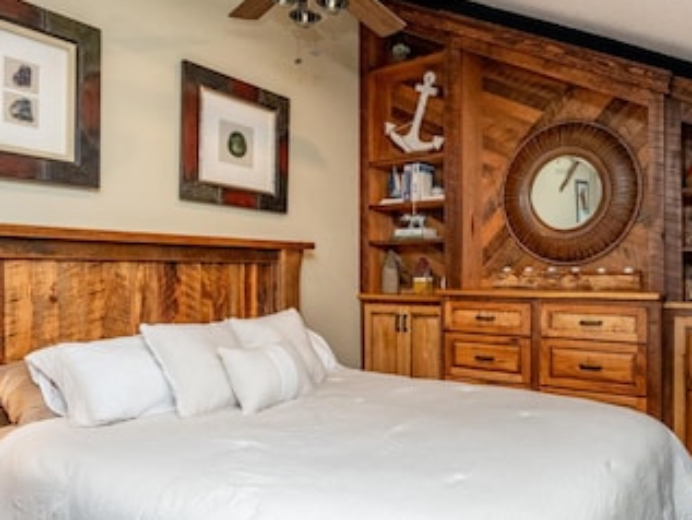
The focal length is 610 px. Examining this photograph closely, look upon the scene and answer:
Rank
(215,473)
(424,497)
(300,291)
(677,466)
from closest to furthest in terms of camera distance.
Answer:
1. (424,497)
2. (215,473)
3. (677,466)
4. (300,291)

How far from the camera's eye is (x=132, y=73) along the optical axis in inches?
115

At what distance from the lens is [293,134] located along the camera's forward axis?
3.70 meters

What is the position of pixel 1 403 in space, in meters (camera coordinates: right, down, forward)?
(-1.18, 0.51, 2.32)

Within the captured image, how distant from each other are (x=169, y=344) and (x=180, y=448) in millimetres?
634

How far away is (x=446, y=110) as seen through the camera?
3.75 m

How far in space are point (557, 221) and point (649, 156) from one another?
0.63 m

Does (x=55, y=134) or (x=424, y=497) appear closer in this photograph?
(x=424, y=497)

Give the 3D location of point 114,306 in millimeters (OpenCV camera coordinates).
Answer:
(-954, 205, 2755)

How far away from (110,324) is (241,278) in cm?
73

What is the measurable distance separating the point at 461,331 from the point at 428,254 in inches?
35.6

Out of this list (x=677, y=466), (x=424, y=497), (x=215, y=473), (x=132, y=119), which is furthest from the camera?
(x=132, y=119)

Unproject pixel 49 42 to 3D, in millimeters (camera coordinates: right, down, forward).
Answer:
(-1133, -846, 2618)

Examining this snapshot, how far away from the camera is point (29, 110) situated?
257cm

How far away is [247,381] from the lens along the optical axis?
2.32 meters

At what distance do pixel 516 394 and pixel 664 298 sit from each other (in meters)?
1.24

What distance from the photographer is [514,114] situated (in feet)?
12.4

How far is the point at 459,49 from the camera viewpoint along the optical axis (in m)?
3.68

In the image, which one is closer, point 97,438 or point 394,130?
point 97,438

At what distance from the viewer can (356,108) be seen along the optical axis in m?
4.18

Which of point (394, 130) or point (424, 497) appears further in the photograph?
point (394, 130)

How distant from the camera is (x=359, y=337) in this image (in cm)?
410

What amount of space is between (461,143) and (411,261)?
1.01 meters
